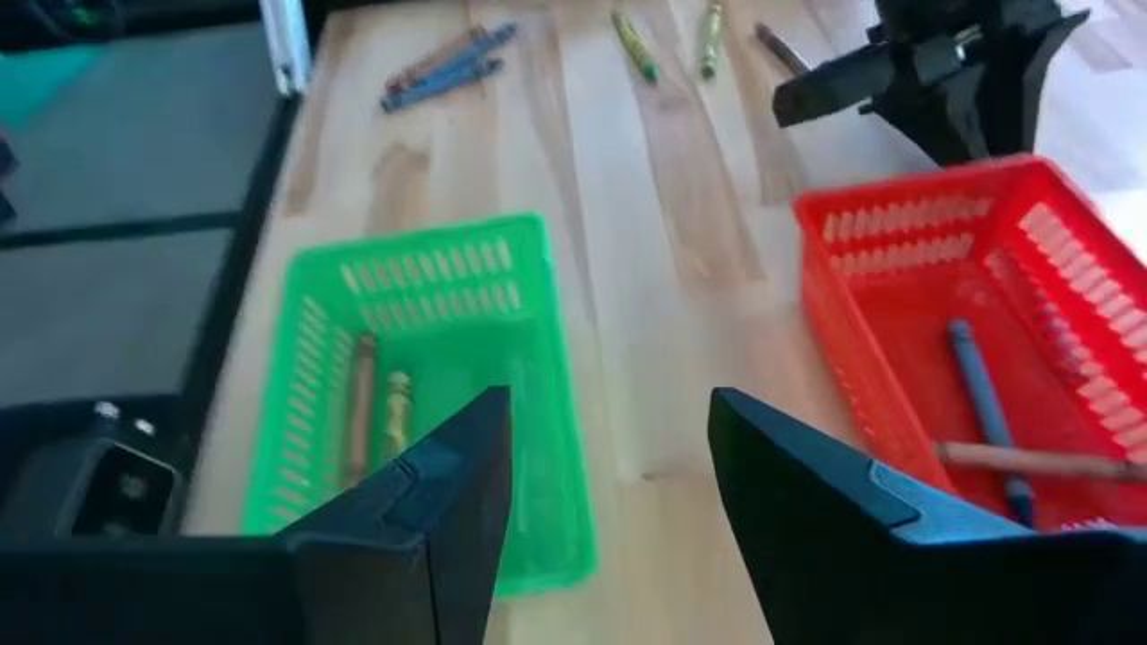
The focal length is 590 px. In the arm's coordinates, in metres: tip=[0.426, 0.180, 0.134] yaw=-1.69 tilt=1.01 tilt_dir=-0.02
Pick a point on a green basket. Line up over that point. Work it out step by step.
Green basket: pixel (448, 289)
Going straight down, the gripper lands at: (649, 588)
Gap right in the picture ≈ -0.082 m
Gap up in the picture ≈ 0.125 m
Picture right, in the arm's axes = (cos(yaw), sin(yaw)) = (cos(-1.69), sin(-1.69)) = (-0.119, -0.993)
Picture up, in the arm's axes = (-sin(yaw), cos(yaw)) = (0.993, -0.119)
Move = gap right × picture right + gap up × picture up = -0.082 × (-0.119, -0.993) + 0.125 × (0.993, -0.119) = (0.134, 0.067) m
New position = tip + move = (0.426, 0.180) + (0.134, 0.067) = (0.560, 0.247) m
Length of the move = √(0.134² + 0.067²) = 0.150 m
Already lined up (within 0.02 m)? 0.150 ≥ 0.02, so no
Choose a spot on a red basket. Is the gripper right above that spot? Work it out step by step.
Red basket: pixel (977, 242)
Going straight down, the gripper lands at: (649, 588)
Gap right in the picture ≈ 0.163 m
Gap up in the picture ≈ 0.140 m
Picture right, in the arm's axes = (cos(yaw), sin(yaw)) = (cos(-1.69), sin(-1.69)) = (-0.119, -0.993)
Picture up, in the arm's axes = (-sin(yaw), cos(yaw)) = (0.993, -0.119)
Move = gap right × picture right + gap up × picture up = 0.163 × (-0.119, -0.993) + 0.140 × (0.993, -0.119) = (0.120, -0.179) m
New position = tip + move = (0.426, 0.180) + (0.120, -0.179) = (0.546, 0.001) m
Length of the move = √(0.120² + (-0.179)²) = 0.216 m
Lined up (within 0.02 m)? 0.216 ≥ 0.02, so no
